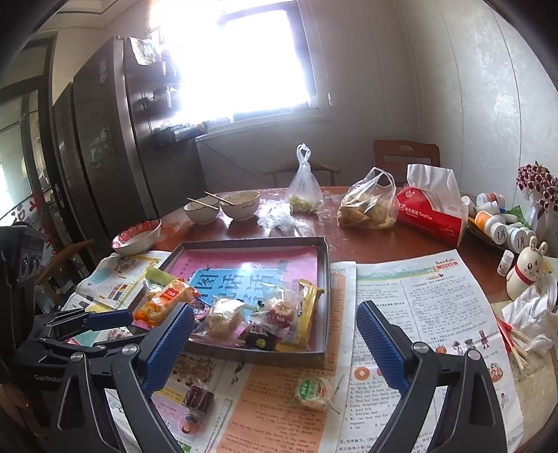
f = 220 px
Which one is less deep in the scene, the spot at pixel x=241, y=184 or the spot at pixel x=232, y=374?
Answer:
The spot at pixel x=232, y=374.
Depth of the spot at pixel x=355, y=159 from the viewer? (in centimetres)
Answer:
122 cm.
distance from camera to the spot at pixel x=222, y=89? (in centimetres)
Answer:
117 cm.
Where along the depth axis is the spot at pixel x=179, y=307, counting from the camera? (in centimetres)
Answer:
10 cm.
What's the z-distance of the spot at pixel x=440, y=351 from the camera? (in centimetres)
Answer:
18 cm.
